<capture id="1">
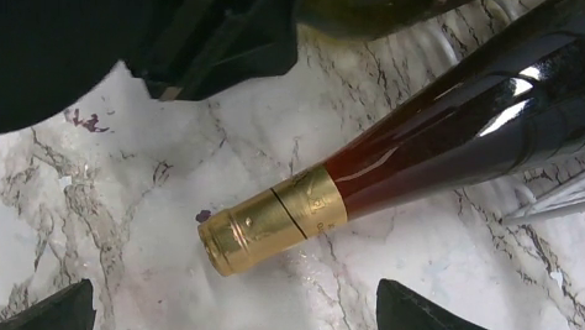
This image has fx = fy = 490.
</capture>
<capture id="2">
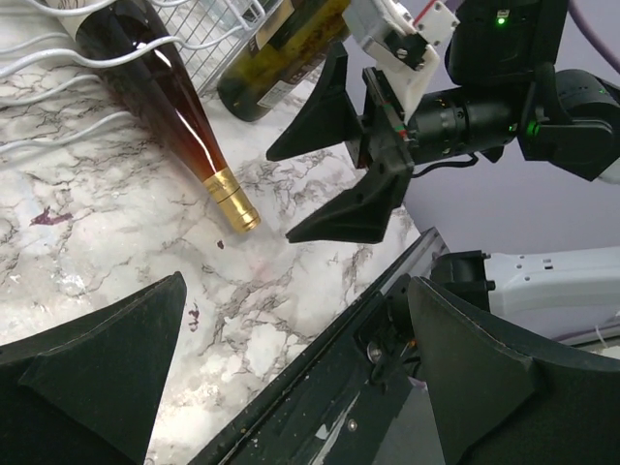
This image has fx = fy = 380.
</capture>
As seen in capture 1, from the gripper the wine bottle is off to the right.
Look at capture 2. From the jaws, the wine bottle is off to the left as seen in the photo.
